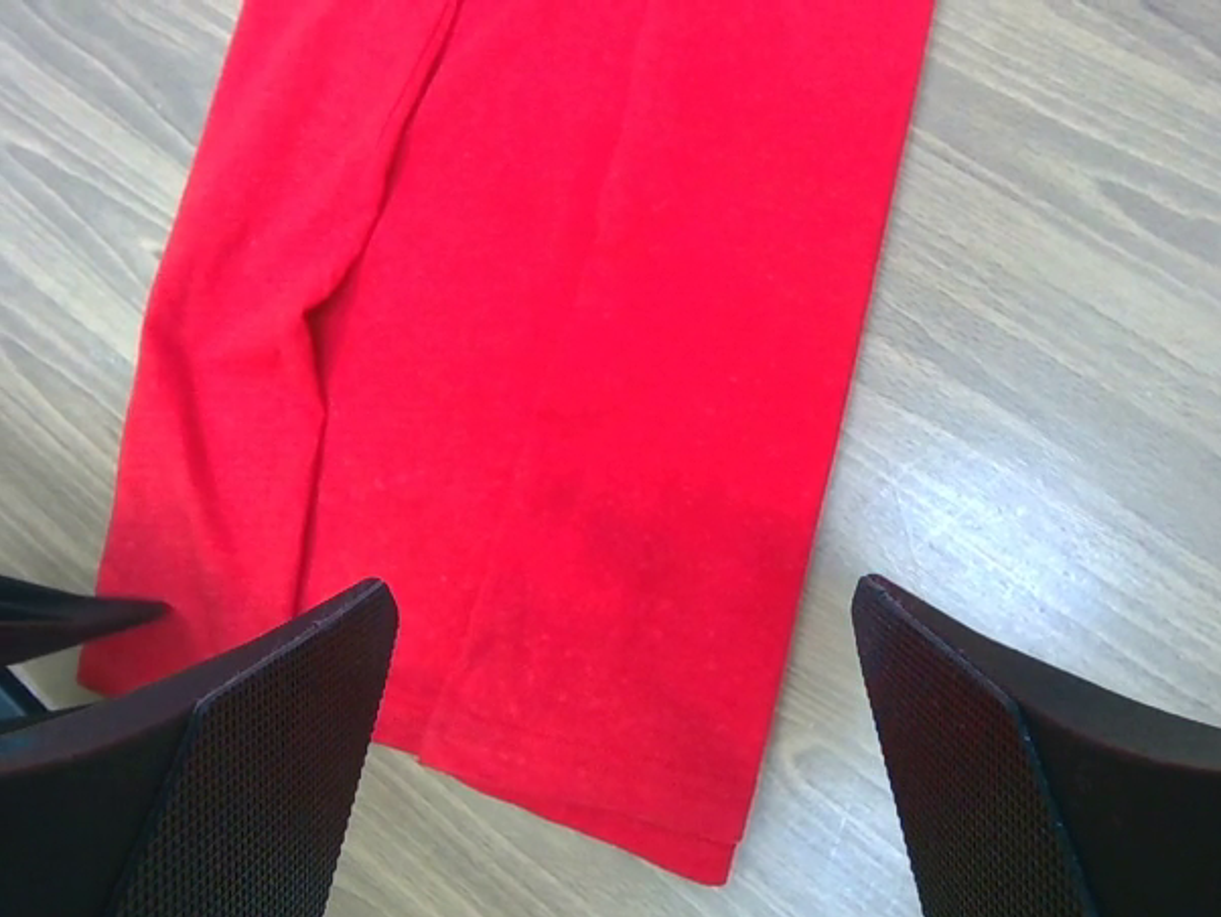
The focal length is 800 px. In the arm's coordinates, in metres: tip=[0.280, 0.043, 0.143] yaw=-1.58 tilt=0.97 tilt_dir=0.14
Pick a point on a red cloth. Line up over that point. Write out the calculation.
Red cloth: at (504, 319)
Going straight down, the gripper lands at: (712, 577)
Gap right in the picture ≈ -0.077 m
Gap up in the picture ≈ 0.095 m
Picture right, in the arm's axes = (cos(yaw), sin(yaw)) = (cos(-1.58), sin(-1.58)) = (-0.009, -1.000)
Picture up, in the arm's axes = (-sin(yaw), cos(yaw)) = (1.000, -0.009)
Move = gap right · picture right + gap up · picture up = -0.077 · (-0.009, -1.000) + 0.095 · (1.000, -0.009) = (0.096, 0.076) m
Goal = tip + move = (0.280, 0.043) + (0.096, 0.076) = (0.376, 0.119) m
Length of the move = √(0.096² + 0.076²) = 0.122 m
Lined up to begin with (within 0.02 m)? 0.122 ≥ 0.02, so no
